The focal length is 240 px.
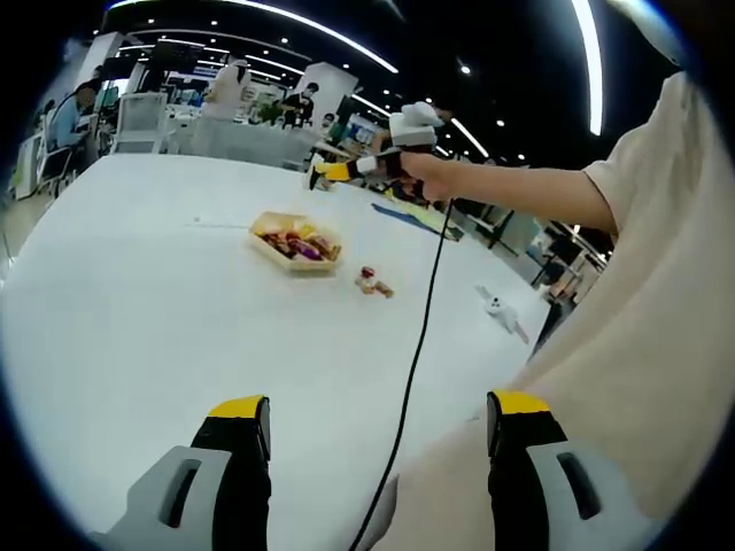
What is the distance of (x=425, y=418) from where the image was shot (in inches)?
11.56

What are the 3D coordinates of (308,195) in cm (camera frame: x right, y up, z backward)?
(-23.5, 31.5, -81.8)

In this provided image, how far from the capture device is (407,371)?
13.97 inches

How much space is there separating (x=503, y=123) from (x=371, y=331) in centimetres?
518.6

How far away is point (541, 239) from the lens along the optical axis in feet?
14.48

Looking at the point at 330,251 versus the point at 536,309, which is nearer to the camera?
the point at 330,251

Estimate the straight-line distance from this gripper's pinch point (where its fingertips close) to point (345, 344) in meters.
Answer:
0.23

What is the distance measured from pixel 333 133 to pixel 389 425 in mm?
4292

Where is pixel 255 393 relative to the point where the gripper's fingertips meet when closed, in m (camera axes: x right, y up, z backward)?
(-0.124, -0.067, -0.096)

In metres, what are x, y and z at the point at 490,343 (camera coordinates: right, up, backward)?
(0.295, -0.152, -0.550)

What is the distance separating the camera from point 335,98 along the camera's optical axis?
4531 millimetres

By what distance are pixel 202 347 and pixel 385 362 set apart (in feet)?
0.83

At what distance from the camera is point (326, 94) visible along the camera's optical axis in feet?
14.38

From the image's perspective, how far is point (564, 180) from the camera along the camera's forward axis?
0.22 metres

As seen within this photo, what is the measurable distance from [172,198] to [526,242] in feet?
18.83

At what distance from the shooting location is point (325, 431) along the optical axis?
0.22 metres

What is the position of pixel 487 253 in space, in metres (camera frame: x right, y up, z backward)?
(0.823, 0.218, -1.620)

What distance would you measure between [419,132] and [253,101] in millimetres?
6558

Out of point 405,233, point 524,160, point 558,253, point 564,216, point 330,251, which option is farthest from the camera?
point 524,160

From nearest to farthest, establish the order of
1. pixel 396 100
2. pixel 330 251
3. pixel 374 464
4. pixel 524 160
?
pixel 374 464
pixel 330 251
pixel 524 160
pixel 396 100

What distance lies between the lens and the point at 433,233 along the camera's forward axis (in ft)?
3.98

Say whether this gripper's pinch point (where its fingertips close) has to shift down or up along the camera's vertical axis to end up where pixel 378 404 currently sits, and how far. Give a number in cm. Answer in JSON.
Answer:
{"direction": "down", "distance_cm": 10.4}

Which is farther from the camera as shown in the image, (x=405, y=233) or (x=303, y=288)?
(x=405, y=233)

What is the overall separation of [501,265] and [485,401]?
1.37 metres

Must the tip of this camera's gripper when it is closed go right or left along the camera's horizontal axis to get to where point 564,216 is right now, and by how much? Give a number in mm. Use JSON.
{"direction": "right", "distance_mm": 253}

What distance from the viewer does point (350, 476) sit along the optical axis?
0.19 metres

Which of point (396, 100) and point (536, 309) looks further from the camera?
point (396, 100)
